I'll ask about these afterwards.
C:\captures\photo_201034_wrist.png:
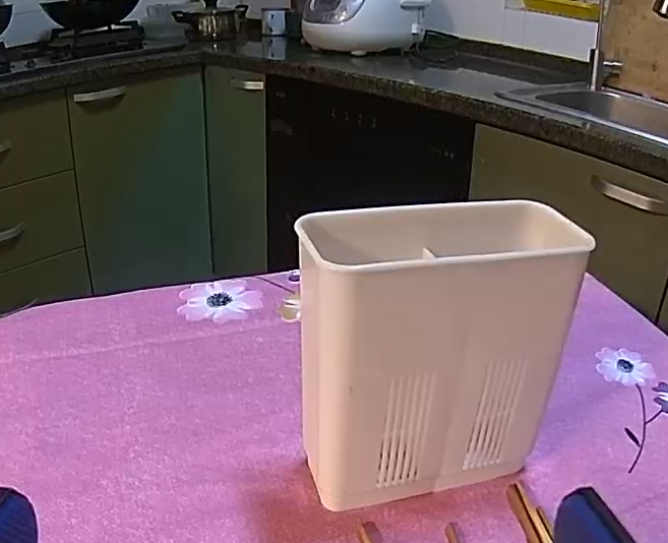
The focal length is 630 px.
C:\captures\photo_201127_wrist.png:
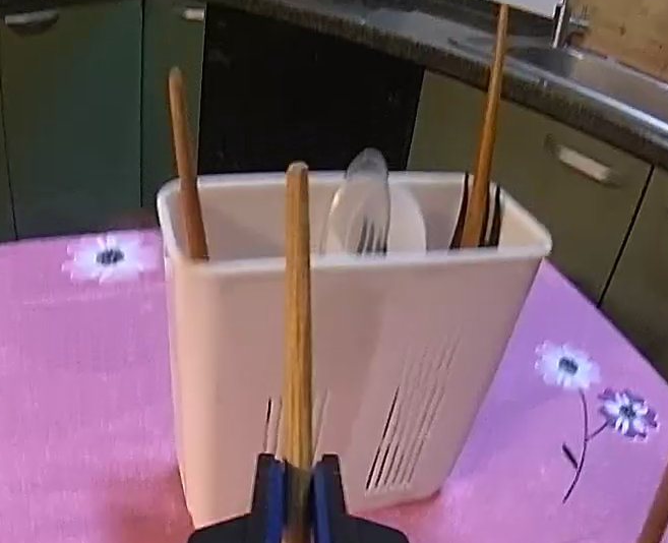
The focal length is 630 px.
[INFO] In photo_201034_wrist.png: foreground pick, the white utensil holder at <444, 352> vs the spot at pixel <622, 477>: the white utensil holder at <444, 352>
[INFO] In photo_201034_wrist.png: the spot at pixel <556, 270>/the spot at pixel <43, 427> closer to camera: the spot at pixel <556, 270>
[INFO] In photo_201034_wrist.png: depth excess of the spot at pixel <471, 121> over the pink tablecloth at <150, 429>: 27.0 inches
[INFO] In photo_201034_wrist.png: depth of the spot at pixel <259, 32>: 79.6 inches
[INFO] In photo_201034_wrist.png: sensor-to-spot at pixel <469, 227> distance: 13.4 inches
